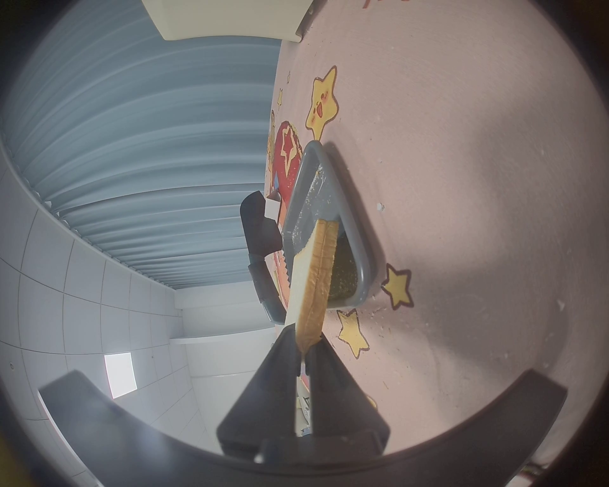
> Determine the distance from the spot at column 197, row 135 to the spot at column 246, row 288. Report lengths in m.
roughly 3.347 m
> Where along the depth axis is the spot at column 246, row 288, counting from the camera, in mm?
roughly 3516 mm
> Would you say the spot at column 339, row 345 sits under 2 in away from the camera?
no
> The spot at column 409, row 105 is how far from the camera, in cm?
roughly 4.0 cm
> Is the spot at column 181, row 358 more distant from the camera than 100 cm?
yes
